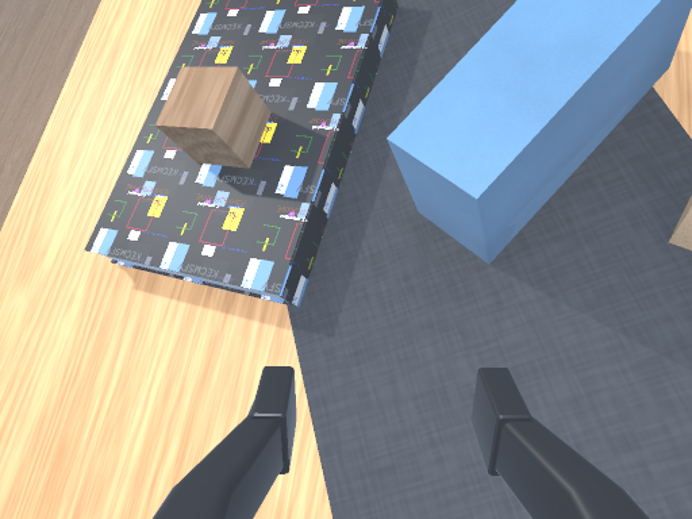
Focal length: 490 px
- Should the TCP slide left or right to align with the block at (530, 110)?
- right
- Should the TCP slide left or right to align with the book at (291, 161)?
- left
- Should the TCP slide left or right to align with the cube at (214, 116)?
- left
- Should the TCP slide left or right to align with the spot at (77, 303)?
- left
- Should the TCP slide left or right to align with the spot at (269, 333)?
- left
